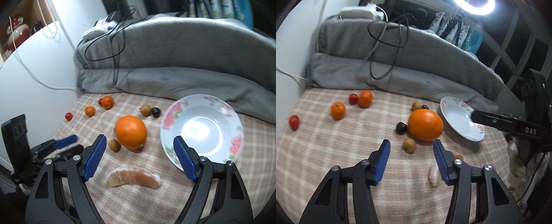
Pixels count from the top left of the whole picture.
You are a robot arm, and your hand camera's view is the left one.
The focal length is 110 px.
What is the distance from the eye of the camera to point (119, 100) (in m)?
0.347

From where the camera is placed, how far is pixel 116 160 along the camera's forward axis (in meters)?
0.220

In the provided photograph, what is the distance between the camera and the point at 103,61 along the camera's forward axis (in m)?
0.364

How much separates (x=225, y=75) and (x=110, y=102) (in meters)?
0.334

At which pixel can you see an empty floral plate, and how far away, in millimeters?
[202,127], 202 millimeters

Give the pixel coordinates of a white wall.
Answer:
[29,97]

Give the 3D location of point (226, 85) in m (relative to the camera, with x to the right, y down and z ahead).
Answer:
(0.211, -0.055, 0.184)

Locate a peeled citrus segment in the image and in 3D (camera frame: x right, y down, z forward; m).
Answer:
(134, 177), at (-0.008, 0.128, 0.168)

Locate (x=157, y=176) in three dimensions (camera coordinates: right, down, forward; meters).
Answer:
(0.034, 0.124, 0.165)

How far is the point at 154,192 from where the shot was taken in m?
0.152

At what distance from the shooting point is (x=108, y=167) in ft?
0.695

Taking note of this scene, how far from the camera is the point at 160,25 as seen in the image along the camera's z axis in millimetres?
184

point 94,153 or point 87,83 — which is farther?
point 87,83

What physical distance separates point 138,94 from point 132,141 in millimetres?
176

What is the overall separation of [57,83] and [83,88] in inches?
4.97

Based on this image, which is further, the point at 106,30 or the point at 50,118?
the point at 50,118

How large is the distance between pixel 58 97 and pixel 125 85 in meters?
0.321

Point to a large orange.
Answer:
(131, 134)

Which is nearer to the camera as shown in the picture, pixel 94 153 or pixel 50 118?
pixel 94 153

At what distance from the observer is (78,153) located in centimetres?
14.5

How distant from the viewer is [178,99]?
266 mm
